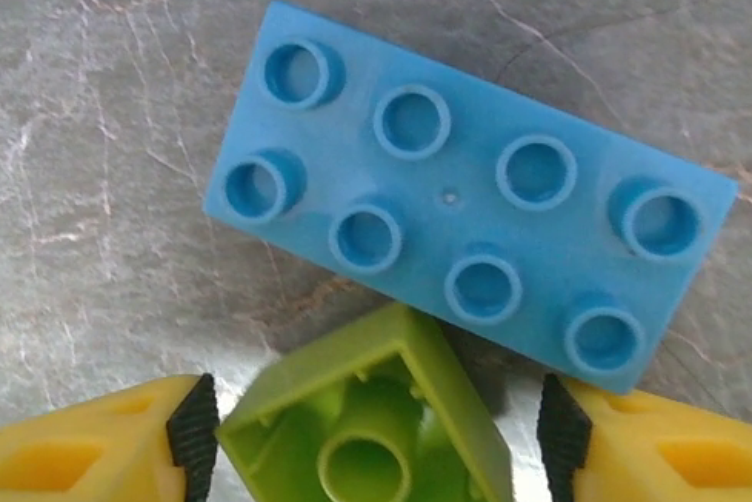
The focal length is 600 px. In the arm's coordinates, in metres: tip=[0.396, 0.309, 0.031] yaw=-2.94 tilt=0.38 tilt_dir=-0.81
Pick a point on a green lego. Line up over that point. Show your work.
Green lego: pixel (383, 390)
Going straight down, the gripper lands at: (377, 401)
Gap right in the picture ≈ 0.001 m
Gap up in the picture ≈ 0.002 m
Picture right, in the arm's axes = (cos(yaw), sin(yaw)) = (cos(-2.94), sin(-2.94)) = (-0.980, -0.200)
Picture up, in the arm's axes = (-sin(yaw), cos(yaw)) = (0.200, -0.980)
Move = gap right * picture right + gap up * picture up = 0.001 * (-0.980, -0.200) + 0.002 * (0.200, -0.980) = (-0.001, -0.002) m
Goal = tip + move = (0.396, 0.309) + (-0.001, -0.002) = (0.395, 0.307) m
Distance to move = sqrt((-0.001)^2 + (-0.002)^2) = 0.002 m
Lined up before moving (within 0.02 m)? 0.002 < 0.02, so yes
